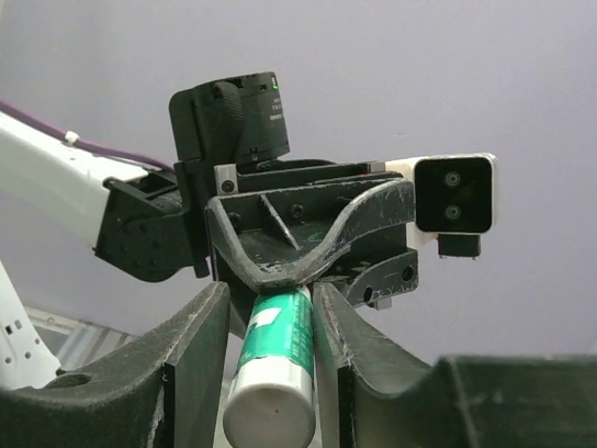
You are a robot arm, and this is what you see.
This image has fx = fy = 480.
camera-to-green glue stick at (277, 348) distance - 0.113 meters.
camera-to-pixel (296, 210) distance - 0.223 meters.
camera-to-pixel (277, 6) distance - 0.596 meters.
camera-to-pixel (582, 105) distance - 0.651 meters.
camera-to-pixel (142, 243) distance - 0.319 meters.
